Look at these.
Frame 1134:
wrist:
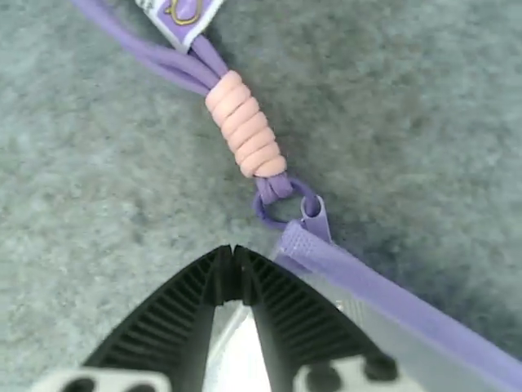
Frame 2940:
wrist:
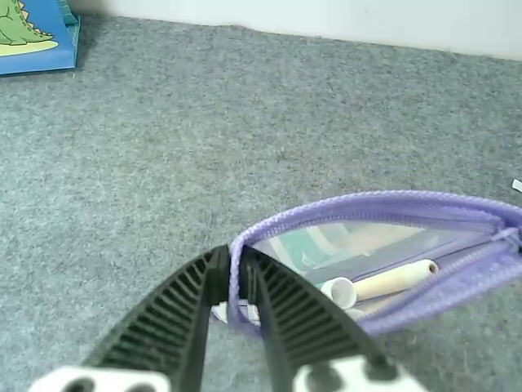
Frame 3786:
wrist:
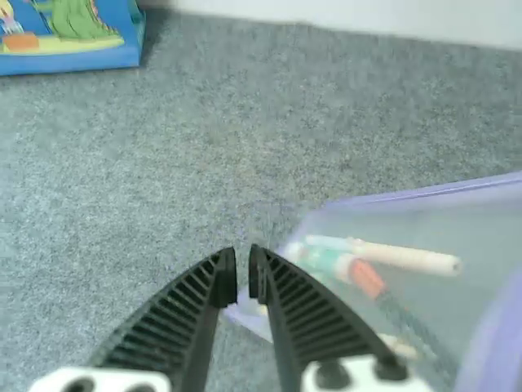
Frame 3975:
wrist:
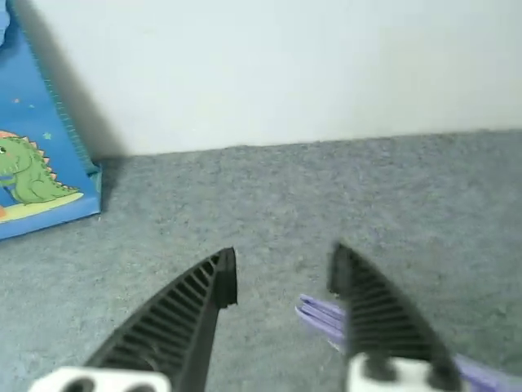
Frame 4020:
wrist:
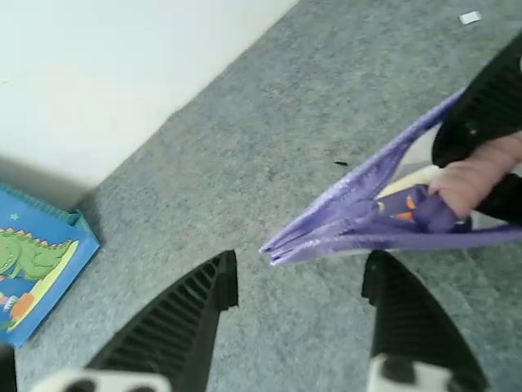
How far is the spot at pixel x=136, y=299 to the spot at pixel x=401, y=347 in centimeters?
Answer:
37.1
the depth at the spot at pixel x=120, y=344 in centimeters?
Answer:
8.7
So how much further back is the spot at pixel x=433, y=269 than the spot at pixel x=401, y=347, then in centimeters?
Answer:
19.3
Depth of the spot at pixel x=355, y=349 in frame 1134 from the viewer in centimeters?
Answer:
8.2
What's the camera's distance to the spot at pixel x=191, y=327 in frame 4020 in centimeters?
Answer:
9.4
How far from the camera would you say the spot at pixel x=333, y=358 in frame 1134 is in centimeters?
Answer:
8.1
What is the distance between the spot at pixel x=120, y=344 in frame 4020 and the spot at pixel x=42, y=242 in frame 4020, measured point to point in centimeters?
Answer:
43.2
